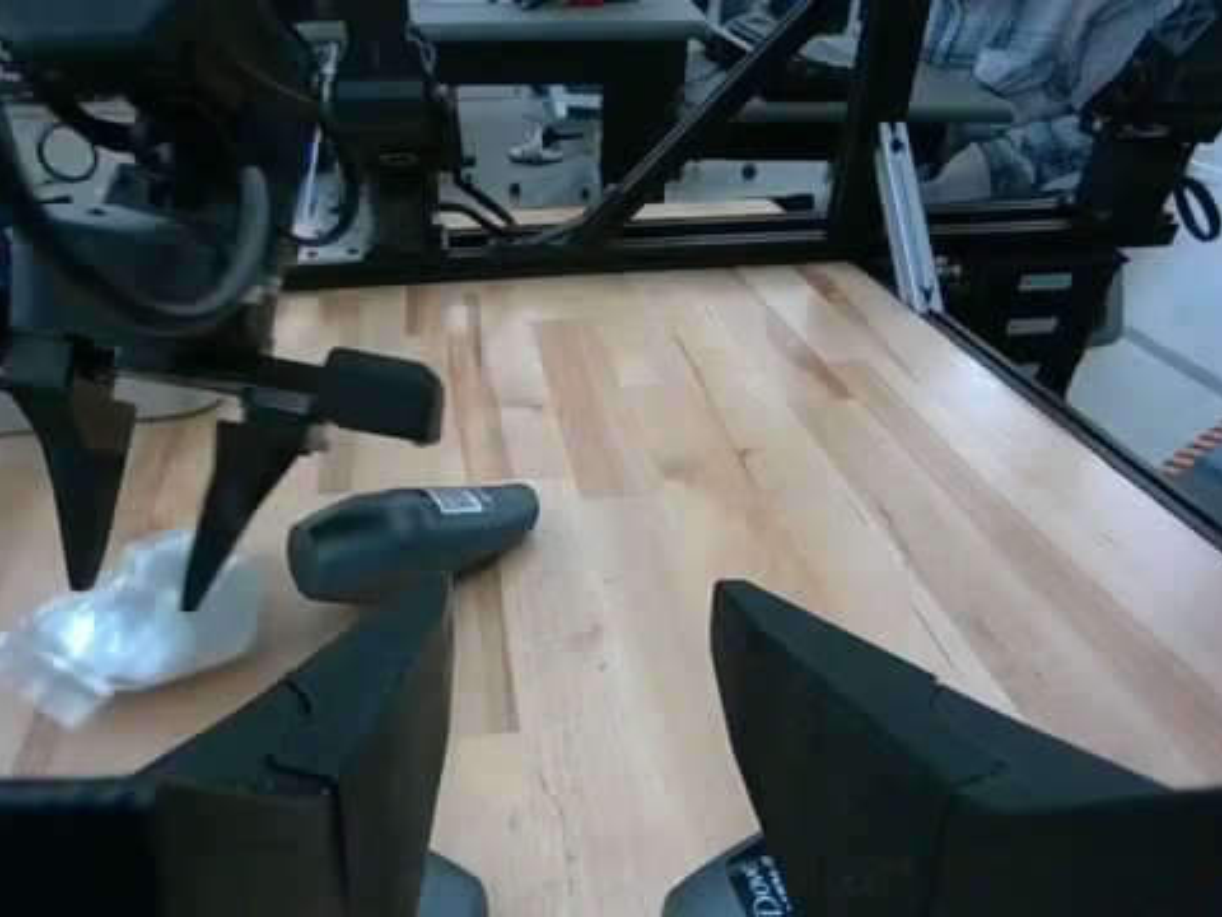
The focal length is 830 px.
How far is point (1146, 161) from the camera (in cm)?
64.9
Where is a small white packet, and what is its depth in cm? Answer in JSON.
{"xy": [108, 640], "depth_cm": 29.4}
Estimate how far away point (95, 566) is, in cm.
29.3
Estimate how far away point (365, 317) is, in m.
0.592
